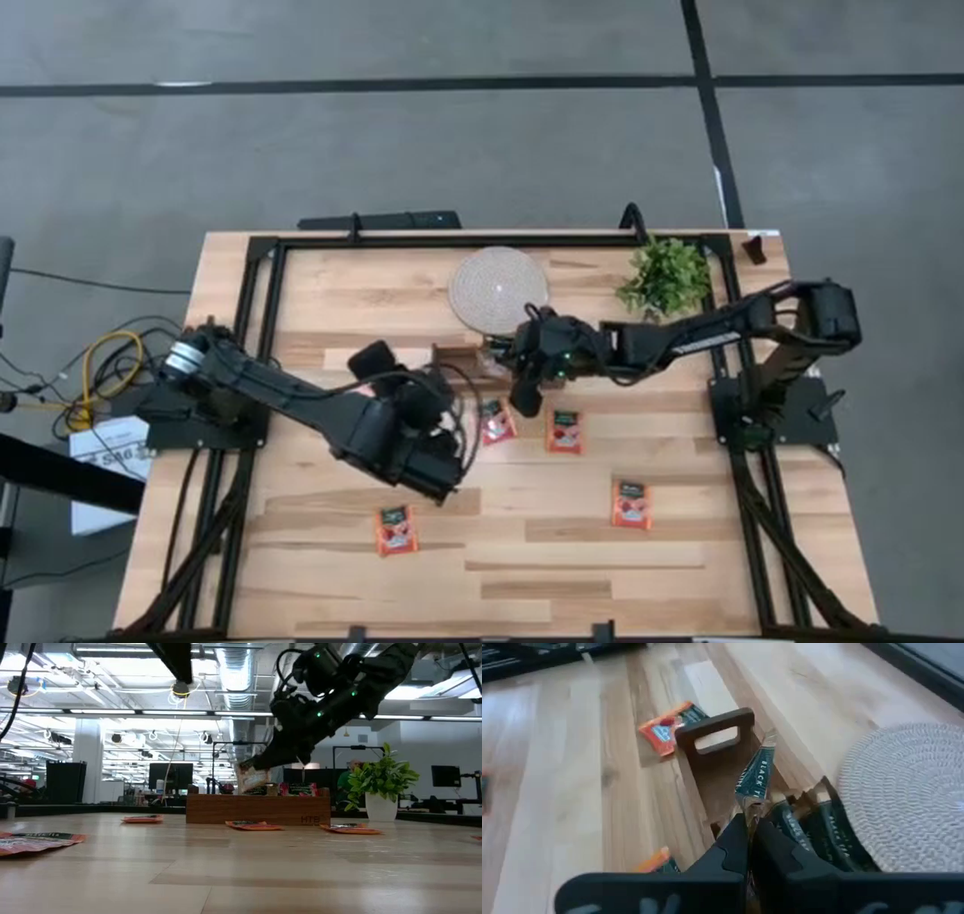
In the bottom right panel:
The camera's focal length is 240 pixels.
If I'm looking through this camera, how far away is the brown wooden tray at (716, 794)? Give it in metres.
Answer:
About 0.23 m.
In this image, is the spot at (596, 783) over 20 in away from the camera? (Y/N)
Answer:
N
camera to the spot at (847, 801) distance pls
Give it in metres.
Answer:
Depth: 0.21 m.
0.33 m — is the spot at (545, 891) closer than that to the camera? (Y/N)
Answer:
Y
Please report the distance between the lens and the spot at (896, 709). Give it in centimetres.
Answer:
The camera is 28 cm from the spot at (896, 709).
